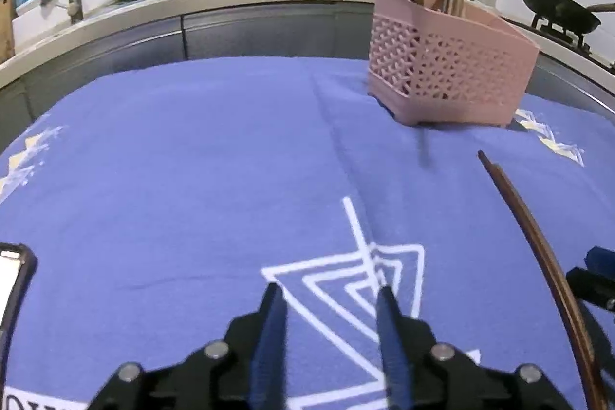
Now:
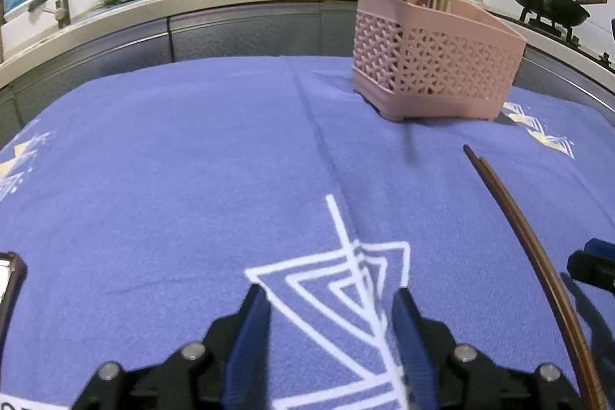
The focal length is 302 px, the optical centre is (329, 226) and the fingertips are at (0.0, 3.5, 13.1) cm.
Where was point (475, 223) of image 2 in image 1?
[488, 228]
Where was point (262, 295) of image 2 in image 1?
[279, 294]
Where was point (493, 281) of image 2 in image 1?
[505, 285]
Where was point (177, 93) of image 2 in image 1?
[192, 92]
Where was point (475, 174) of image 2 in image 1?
[488, 179]
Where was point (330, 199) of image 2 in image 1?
[347, 201]
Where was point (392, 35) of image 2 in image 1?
[409, 39]
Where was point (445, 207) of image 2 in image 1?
[459, 211]
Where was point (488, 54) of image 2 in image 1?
[502, 60]
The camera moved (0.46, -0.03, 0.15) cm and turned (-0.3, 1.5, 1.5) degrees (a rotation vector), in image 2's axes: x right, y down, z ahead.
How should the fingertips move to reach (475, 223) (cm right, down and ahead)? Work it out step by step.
Same point in image 1: (488, 228)
Lens distortion: too large to triangulate
Depth ≈ 17.1 cm
Right of the camera ≈ 9.0 cm
Down from the camera ≈ -0.1 cm
Offset = (right, down, depth) - fingertips = (9.0, -0.1, 17.1) - (0.0, 3.5, 13.1) = (9.0, -3.6, 4.0) cm
Between the fingers? no
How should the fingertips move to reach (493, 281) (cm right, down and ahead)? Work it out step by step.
Same point in image 1: (505, 285)
Lens distortion: too large to triangulate
Depth ≈ 14.4 cm
Right of the camera ≈ 8.9 cm
Down from the camera ≈ 3.0 cm
Offset = (right, down, depth) - fingertips = (8.9, 3.0, 14.4) - (0.0, 3.5, 13.1) = (8.9, -0.5, 1.3) cm
Between the fingers? no
